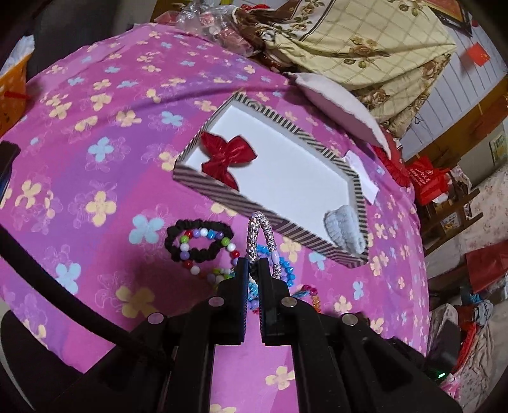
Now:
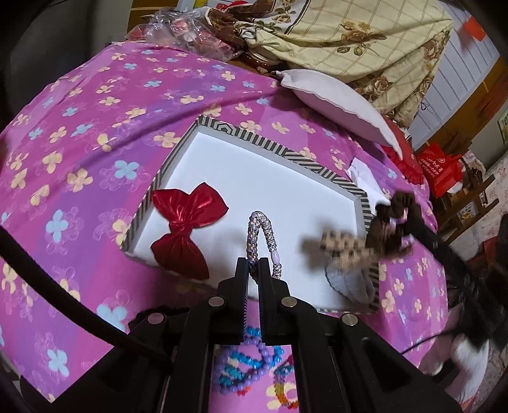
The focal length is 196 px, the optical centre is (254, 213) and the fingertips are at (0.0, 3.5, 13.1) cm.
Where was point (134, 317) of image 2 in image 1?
[170, 226]
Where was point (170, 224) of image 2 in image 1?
[213, 156]
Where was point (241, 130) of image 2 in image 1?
[266, 108]
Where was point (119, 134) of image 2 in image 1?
[167, 92]
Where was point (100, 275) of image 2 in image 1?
[142, 190]
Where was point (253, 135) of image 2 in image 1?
[274, 114]
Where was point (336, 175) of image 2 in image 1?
[335, 156]
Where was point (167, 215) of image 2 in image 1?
[212, 150]
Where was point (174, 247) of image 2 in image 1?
[217, 171]
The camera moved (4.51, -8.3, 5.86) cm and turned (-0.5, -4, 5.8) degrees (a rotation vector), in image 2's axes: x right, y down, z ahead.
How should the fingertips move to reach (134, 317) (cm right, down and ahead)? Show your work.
Match in image 1: (170, 226)
Lens distortion: too large to triangulate
Estimated depth ≈ 15.1 cm
Right of the camera ≈ -12.3 cm
Down from the camera ≈ 10.6 cm
Offset = (right, down, depth) - fingertips = (-12.3, 10.6, 15.1) - (0.0, 3.5, 13.1) = (-12.3, 7.1, 2.0) cm
Is that point where the fingertips would close? no
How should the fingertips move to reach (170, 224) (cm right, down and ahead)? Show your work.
Match in image 1: (213, 156)
Lens distortion: small
Without the rotation = (213, 156) rotated by (0.5, 4, -5.8) degrees = (221, 159)
Parallax in y = 159 - 224 = -65 px
Pixels from centre = 159 - 213 = -54 px
Depth = (focal length · move down - pixels from centre · move ahead) / parallax = (196 · (-8.3) - (-54) · 5.86) / (-65) = (-1626.8 - (-316.44)) / (-65) = -1310.36 / (-65) = 20.2 cm
Right of the camera ≈ -9.2 cm
Down from the camera ≈ 1.2 cm
Offset = (right, down, depth) - fingertips = (-9.2, 1.2, 20.2) - (0.0, 3.5, 13.1) = (-9.2, -2.3, 7.1) cm
Is that point where the fingertips would close? no
